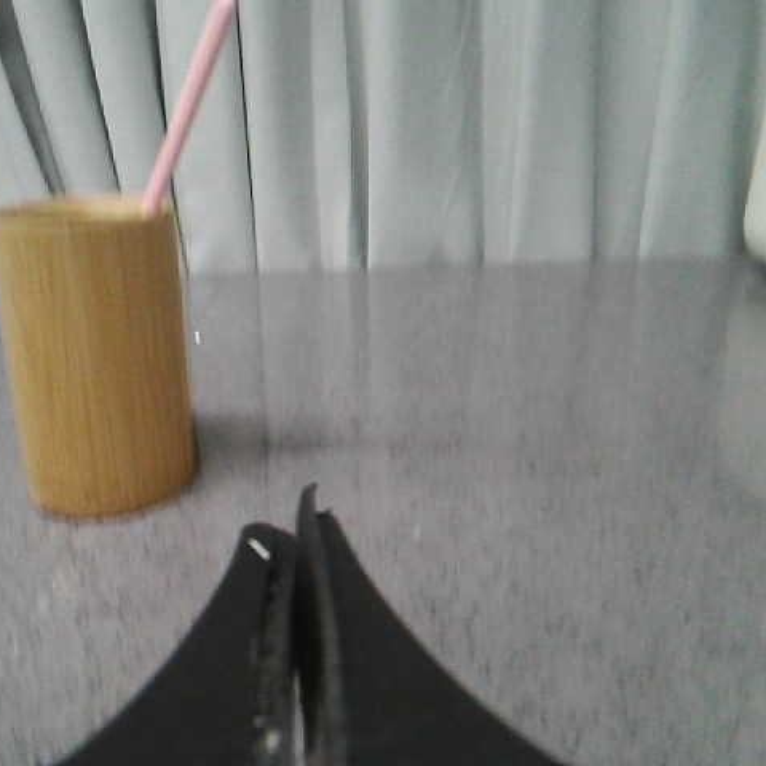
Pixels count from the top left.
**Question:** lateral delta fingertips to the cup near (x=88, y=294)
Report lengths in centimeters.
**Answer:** Around 8.2 centimeters to the left.

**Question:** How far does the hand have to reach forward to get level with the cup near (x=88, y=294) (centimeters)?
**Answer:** Approx. 21.4 centimeters.

